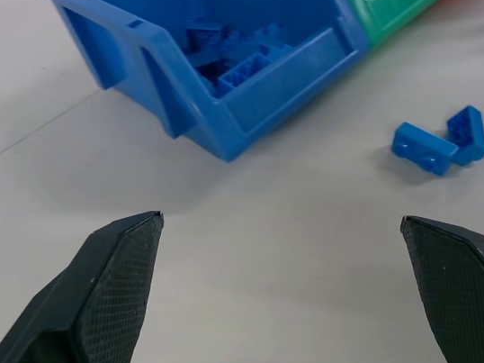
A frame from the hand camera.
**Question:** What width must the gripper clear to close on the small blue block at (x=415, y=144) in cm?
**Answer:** 1.7

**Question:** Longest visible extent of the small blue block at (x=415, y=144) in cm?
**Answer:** 3.2

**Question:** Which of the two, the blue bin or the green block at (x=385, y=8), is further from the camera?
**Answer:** blue bin

